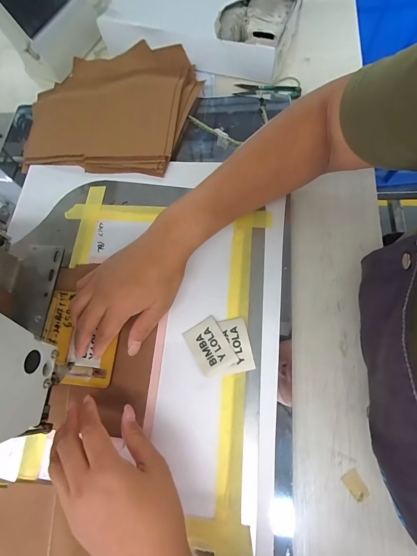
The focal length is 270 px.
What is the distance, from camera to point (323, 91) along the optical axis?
0.283 m

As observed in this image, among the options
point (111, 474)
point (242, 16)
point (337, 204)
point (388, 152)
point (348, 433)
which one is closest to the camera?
point (111, 474)

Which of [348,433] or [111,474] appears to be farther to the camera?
[348,433]

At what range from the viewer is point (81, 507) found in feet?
0.680

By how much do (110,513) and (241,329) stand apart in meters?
0.191

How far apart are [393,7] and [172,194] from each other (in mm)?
671

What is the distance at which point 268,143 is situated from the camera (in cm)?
27.8

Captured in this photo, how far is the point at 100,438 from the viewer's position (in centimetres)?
23.6

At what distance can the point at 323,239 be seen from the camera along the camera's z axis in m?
0.352

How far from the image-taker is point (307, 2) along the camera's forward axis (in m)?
0.465

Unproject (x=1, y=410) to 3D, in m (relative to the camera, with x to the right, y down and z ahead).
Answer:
(-0.143, 0.091, 0.190)

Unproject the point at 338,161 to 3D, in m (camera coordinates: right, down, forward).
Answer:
(0.146, -0.130, 0.307)

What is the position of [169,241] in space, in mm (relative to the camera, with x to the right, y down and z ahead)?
(-40, -38, 282)

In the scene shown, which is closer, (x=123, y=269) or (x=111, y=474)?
(x=111, y=474)

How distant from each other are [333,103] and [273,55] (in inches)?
7.80

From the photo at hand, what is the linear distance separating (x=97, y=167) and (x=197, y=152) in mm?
147

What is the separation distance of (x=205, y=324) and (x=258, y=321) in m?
0.060

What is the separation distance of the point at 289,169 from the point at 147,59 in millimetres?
381

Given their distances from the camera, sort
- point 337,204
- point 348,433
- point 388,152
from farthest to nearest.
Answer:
point 337,204
point 348,433
point 388,152

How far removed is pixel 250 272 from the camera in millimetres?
331

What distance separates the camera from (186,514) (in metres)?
0.262

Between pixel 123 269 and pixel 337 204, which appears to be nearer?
pixel 123 269

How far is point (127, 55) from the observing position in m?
0.483
